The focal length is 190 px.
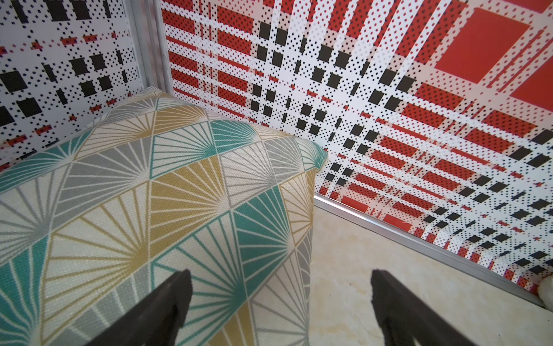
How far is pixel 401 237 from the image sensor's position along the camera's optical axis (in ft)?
1.539

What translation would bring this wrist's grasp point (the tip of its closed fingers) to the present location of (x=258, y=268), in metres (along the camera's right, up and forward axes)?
(-0.019, -0.033, 0.081)

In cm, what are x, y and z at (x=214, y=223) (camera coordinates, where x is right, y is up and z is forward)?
(-6.1, -4.5, 18.0)

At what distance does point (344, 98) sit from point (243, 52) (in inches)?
8.21

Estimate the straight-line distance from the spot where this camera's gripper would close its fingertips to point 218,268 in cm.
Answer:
8.8

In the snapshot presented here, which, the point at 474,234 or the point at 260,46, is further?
the point at 474,234

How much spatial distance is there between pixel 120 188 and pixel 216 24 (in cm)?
31.7

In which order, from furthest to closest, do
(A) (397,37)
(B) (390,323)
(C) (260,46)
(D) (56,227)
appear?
(C) (260,46) → (A) (397,37) → (D) (56,227) → (B) (390,323)

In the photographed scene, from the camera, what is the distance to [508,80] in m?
0.279

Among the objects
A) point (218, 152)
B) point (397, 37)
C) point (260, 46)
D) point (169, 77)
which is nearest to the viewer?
point (218, 152)

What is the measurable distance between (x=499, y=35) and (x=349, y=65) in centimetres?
18.7

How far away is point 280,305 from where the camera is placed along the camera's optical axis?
0.171 m

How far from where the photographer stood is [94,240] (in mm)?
152

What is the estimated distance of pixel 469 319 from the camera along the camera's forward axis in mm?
359

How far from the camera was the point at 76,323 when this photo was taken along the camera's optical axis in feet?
0.427

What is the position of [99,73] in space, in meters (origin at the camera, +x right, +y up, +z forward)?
(-0.316, 0.160, 0.340)

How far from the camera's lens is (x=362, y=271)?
0.373 m

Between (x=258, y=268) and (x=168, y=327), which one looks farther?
(x=258, y=268)

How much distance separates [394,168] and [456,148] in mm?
106

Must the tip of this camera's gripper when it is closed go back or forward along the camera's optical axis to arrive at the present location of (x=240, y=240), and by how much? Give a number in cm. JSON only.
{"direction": "forward", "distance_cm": 8.6}

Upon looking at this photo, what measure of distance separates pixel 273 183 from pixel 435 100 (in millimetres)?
303

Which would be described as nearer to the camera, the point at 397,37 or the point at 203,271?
the point at 203,271

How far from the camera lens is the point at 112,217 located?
0.162 m

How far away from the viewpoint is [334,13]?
0.962ft

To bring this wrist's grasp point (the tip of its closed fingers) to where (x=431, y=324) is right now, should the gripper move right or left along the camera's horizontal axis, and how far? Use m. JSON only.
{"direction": "right", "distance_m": 0.048}

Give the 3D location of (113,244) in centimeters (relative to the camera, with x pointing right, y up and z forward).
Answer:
(-13.1, -5.4, 15.2)

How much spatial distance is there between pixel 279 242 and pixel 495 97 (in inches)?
15.09
